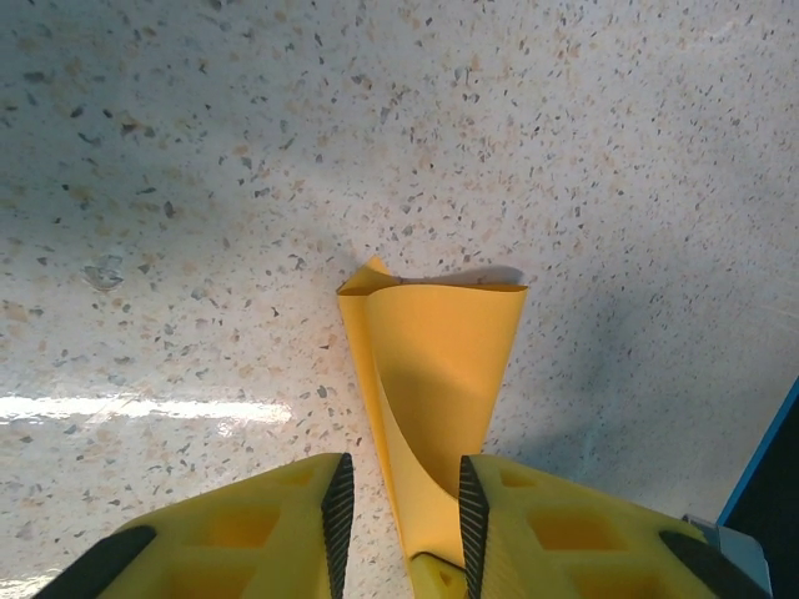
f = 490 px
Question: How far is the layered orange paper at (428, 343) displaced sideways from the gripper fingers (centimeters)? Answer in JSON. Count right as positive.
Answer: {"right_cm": 0.8}

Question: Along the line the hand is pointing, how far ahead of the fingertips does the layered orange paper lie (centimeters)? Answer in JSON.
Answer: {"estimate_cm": 7.7}

